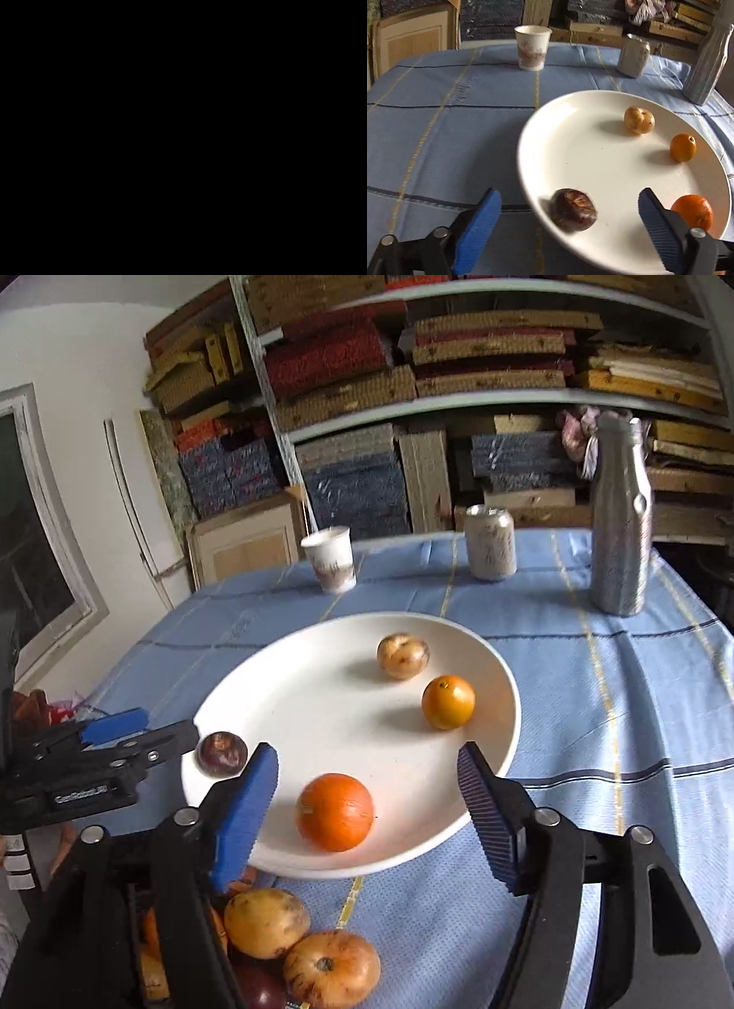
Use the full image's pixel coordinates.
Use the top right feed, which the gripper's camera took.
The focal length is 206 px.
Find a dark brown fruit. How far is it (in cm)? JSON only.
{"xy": [573, 215], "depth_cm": 15.1}
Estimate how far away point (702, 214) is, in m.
0.15
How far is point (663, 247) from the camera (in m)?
0.07
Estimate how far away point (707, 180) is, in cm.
21.7
